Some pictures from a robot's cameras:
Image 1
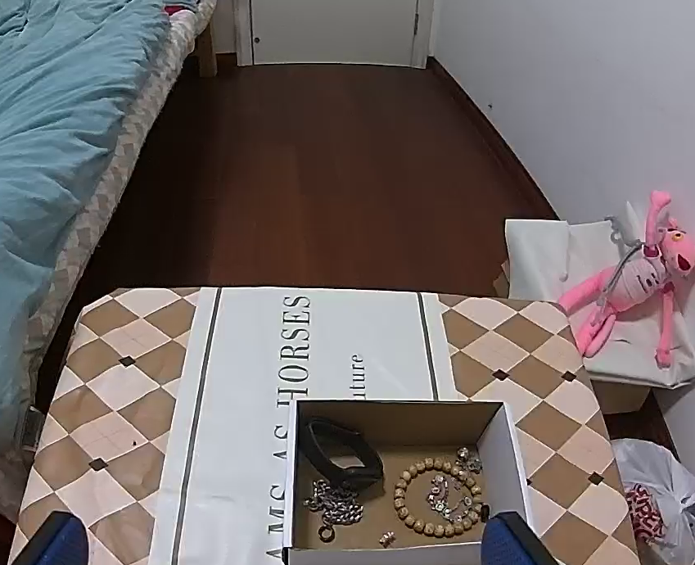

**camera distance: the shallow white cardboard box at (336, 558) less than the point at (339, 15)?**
Yes.

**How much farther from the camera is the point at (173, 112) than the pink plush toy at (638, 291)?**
39.9 inches.

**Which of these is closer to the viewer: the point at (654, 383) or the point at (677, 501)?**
The point at (677, 501).

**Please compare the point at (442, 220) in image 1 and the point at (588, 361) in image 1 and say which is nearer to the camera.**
The point at (588, 361) in image 1.

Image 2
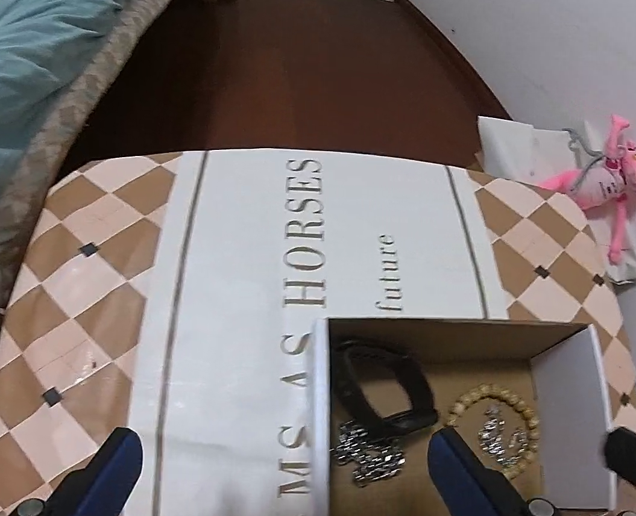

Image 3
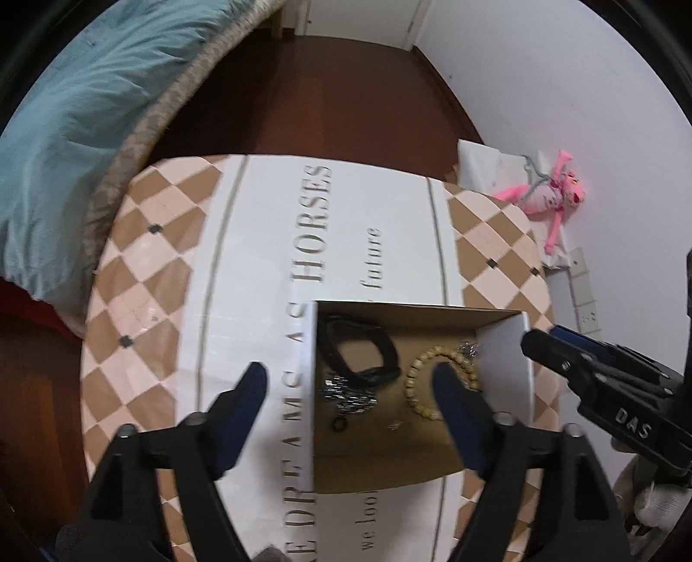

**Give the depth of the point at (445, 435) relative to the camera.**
8.4 inches.

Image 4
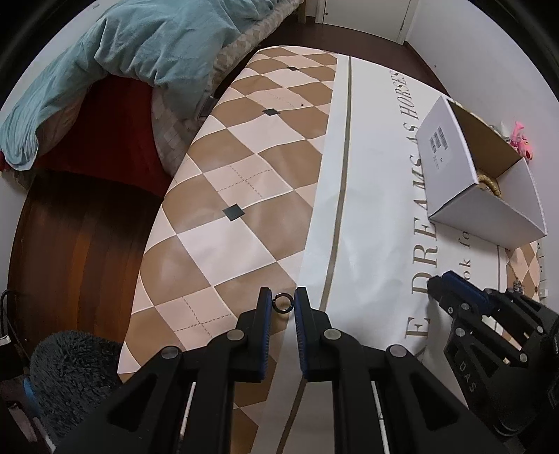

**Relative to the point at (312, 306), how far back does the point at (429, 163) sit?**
1.0 inches.

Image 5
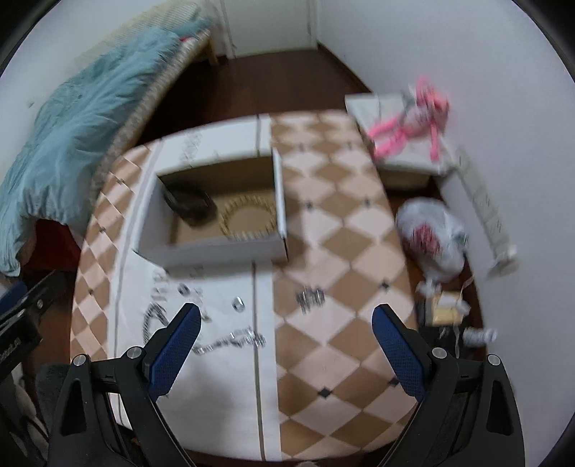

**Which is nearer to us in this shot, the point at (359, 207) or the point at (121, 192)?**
The point at (359, 207).

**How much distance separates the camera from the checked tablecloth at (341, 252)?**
10.7 inches.

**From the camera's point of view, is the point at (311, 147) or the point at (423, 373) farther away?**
The point at (311, 147).

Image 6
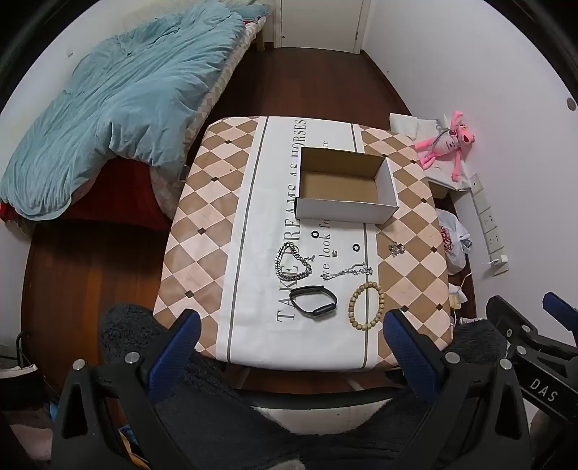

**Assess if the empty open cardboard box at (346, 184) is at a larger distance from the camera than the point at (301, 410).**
Yes.

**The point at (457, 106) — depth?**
26.8 inches.

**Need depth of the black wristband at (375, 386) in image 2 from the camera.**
8.7 inches.

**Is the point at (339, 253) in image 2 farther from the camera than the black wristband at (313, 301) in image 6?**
No.

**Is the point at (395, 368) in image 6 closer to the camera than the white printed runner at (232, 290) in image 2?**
No.

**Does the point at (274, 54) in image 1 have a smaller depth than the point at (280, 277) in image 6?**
No.

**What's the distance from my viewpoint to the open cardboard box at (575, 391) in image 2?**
7.4 inches.

